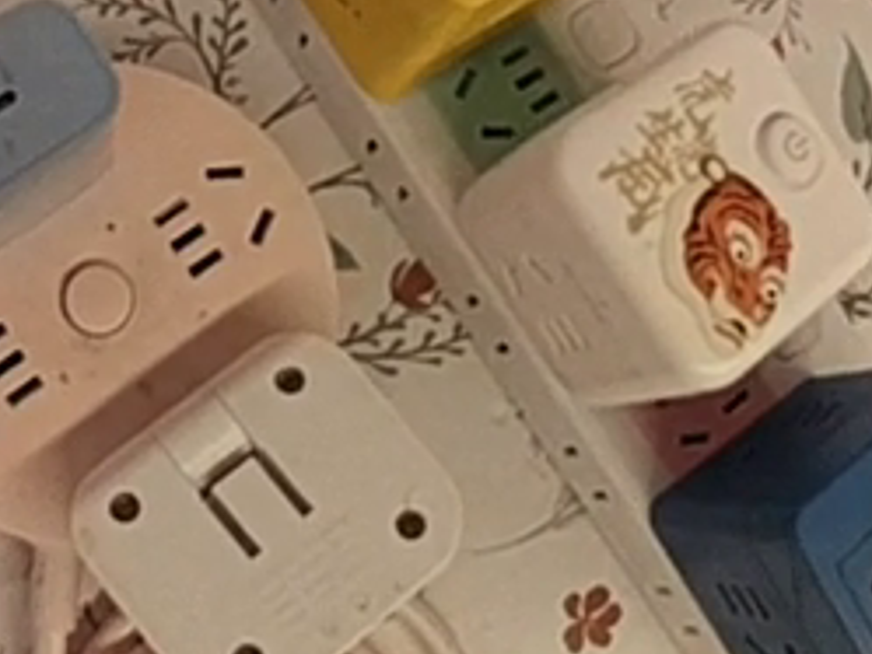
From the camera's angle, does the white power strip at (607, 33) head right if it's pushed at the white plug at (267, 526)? no
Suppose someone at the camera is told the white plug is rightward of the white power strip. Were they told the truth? no
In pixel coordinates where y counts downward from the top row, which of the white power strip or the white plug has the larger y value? the white plug
